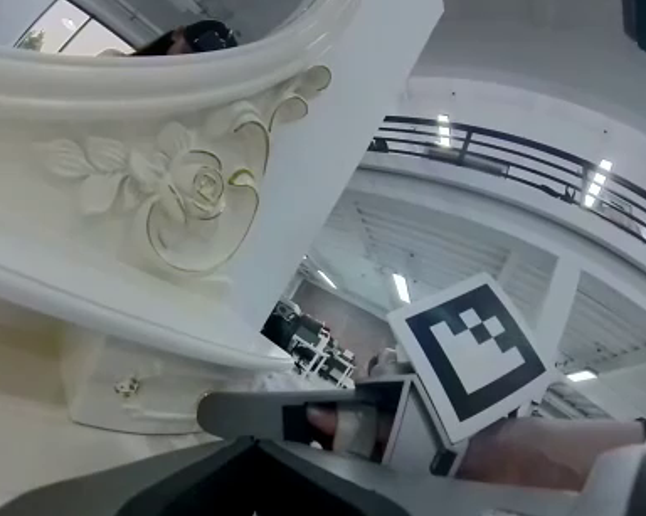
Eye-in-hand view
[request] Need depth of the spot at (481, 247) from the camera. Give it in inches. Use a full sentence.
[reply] The spot at (481, 247) is at a depth of 117.8 in.
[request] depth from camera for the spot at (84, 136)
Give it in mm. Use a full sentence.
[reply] Looking through the camera, the spot at (84, 136) is about 138 mm away.
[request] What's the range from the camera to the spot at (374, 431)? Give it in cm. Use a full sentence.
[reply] The spot at (374, 431) is at a depth of 10.7 cm.
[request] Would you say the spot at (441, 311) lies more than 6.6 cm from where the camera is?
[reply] yes
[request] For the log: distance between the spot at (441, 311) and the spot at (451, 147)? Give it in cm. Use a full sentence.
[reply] The distance of the spot at (441, 311) from the spot at (451, 147) is about 359.8 cm.
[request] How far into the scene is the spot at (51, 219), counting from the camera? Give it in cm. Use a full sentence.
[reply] The spot at (51, 219) has a depth from the camera of 12.9 cm.
